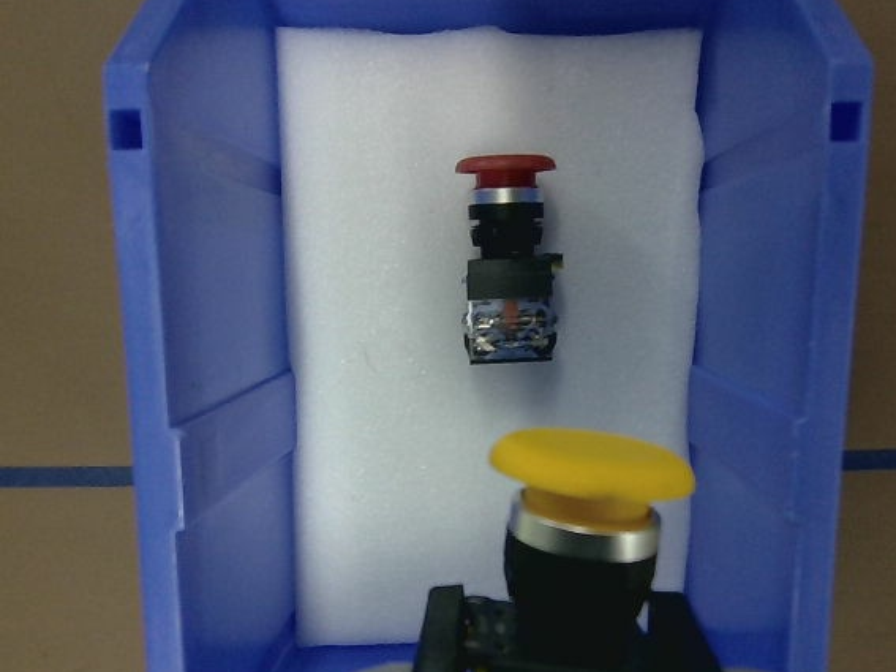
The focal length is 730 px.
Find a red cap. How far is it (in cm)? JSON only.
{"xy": [500, 171], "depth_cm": 27.0}
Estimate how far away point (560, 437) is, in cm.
15.6
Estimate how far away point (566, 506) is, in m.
0.138
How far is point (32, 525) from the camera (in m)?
0.346
